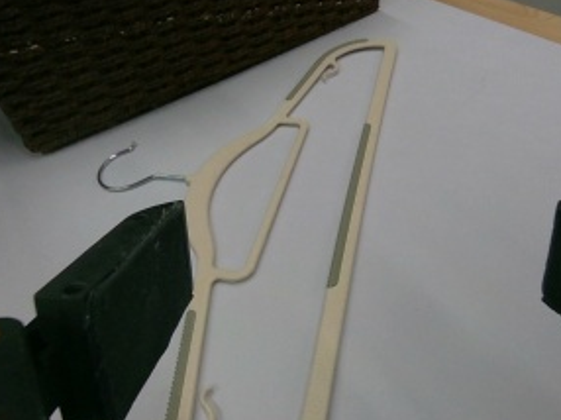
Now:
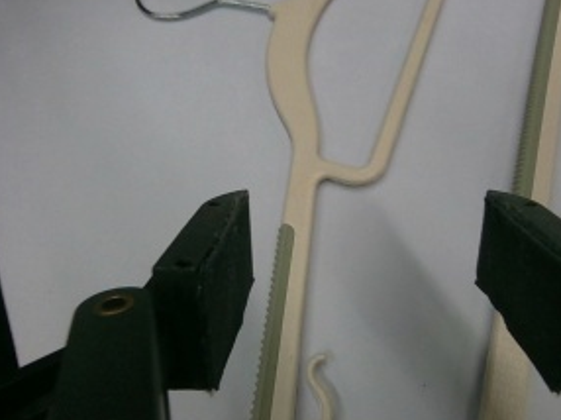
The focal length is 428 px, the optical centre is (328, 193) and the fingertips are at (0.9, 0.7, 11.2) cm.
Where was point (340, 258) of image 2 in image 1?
[225, 327]
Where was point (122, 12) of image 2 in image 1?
[87, 188]
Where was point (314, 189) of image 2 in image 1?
[210, 287]
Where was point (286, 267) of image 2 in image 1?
[189, 336]
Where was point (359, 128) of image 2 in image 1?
[240, 246]
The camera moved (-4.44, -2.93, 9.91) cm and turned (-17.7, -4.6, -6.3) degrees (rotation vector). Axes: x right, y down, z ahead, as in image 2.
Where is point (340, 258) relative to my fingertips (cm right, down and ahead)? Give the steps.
Same point in image 1: (225, 327)
Lens distortion: small
Corrected for the turn = (225, 327) rotated by (17.7, 4.6, 6.3) degrees = (258, 180)
Parallax in x = 258 - 340 = -82 px
Pixels from centre = 258 - 328 = -70 px
Depth = (focal length · move right - pixels from centre · move ahead) / parallax = (428 · (-4.44) - (-70) · 9.91) / (-82) = (-1900.32 - (-693.7)) / (-82) = -1206.62 / (-82) = 14.7 cm
Right of the camera = (x - centre x) · depth / focal length = (340 - 328) · 14.7 / 428 = 0.4 cm
Down from the camera = (y - centre y) · depth / focal length = (258 - 193) · 14.7 / 428 = 2.2 cm
From the fingertips = (right, down, depth) - fingertips = (0.4, 2.2, 14.7) - (0.9, 0.7, 11.2) = (-0.5, 1.5, 3.5) cm
Between the fingers? no
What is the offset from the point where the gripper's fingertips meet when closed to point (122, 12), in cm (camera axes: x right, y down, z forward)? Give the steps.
Same point in image 1: (87, 188)
Lens distortion: small, but the shift is too small to rely on once the turn is undone
Estimated depth ≈ 21.4 cm
Right of the camera = (x - centre x) · depth / focal length = (122 - 328) · 21.4 / 428 = -10.3 cm
Down from the camera = (y - centre y) · depth / focal length = (12 - 193) · 21.4 / 428 = -9.0 cm
From the fingertips = (right, down, depth) - fingertips = (-10.3, -9.0, 21.4) - (0.9, 0.7, 11.2) = (-11.2, -9.7, 10.2) cm
Between the fingers? no
